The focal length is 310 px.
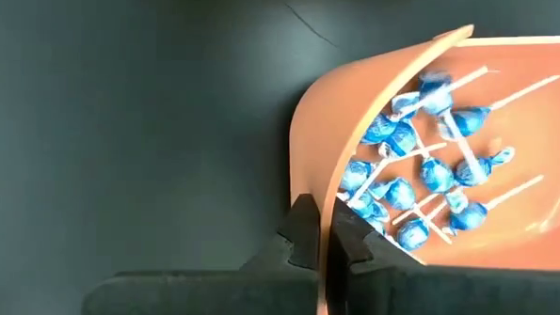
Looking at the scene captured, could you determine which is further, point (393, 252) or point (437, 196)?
point (437, 196)

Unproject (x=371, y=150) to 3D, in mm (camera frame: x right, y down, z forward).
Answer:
(63, -5, 208)

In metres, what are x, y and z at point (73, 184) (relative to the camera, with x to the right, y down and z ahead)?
(-0.133, 0.018, 0.195)

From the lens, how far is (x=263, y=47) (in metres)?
0.201

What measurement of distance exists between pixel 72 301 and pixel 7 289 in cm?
4.0

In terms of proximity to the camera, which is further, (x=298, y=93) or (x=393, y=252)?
(x=298, y=93)

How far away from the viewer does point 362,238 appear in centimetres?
7.1

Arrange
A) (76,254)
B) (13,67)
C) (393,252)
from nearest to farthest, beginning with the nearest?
(393,252) → (13,67) → (76,254)

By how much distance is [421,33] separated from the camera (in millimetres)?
217

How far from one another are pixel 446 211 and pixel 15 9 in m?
0.312

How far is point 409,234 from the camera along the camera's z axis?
218mm

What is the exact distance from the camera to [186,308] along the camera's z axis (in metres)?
0.034

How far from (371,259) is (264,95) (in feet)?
0.523

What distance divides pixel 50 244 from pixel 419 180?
257 mm

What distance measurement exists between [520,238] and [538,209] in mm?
29

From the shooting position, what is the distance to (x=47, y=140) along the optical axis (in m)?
0.189

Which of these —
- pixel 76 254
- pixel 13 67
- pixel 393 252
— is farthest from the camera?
pixel 76 254

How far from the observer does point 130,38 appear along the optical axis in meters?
0.186

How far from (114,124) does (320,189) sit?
159 millimetres

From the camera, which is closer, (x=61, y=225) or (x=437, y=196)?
(x=61, y=225)

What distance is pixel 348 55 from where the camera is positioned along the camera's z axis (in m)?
0.211

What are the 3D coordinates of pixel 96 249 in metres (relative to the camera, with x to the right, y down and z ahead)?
(-0.124, 0.062, 0.204)

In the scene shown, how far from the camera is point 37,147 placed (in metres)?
0.188
